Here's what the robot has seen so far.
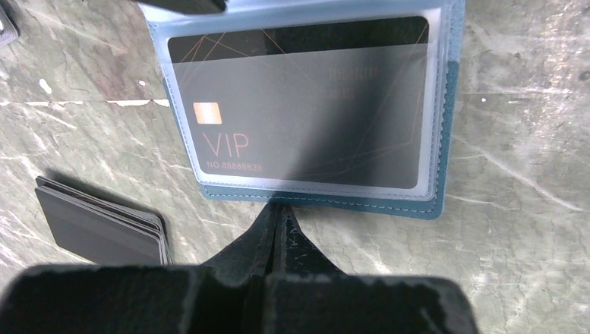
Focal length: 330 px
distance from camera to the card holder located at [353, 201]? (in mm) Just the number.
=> 125
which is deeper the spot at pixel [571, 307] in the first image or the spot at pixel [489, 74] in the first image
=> spot at pixel [571, 307] in the first image
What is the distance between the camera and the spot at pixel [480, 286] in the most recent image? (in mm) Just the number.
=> 139
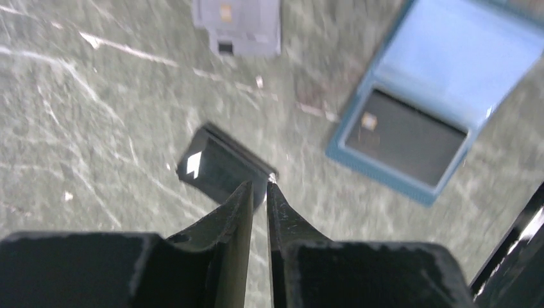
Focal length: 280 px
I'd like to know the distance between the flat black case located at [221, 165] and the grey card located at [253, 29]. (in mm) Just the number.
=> 122
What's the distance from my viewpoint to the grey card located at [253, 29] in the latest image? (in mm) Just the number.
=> 219
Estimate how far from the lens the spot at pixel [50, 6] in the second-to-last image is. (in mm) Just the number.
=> 133
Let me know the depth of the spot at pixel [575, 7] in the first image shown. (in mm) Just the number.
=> 83
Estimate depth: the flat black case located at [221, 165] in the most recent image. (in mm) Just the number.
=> 261
